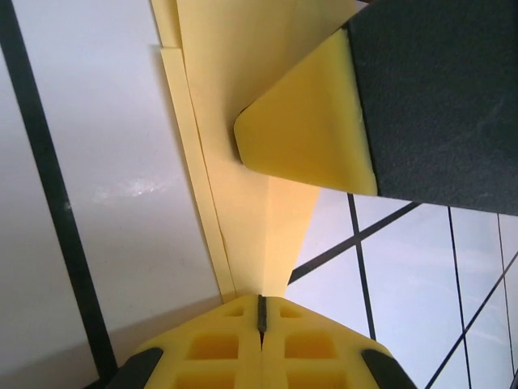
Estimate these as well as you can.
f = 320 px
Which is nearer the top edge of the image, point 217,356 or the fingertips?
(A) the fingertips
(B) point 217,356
A
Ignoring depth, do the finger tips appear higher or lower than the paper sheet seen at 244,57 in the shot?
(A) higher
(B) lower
B
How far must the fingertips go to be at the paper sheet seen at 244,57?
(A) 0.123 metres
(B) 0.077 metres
B
